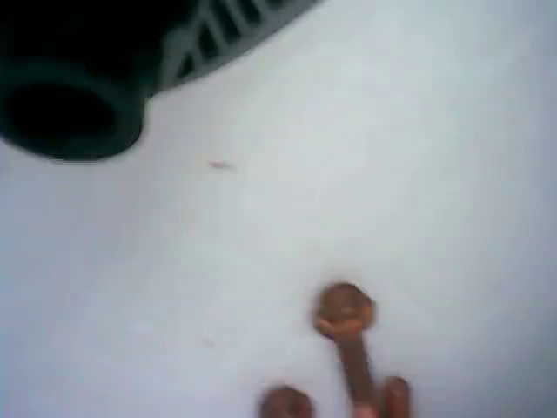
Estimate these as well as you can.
Query: What depth does the camera see the surface at (553, 381) at? (in mm) Format: JSON
Result: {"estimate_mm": 193}
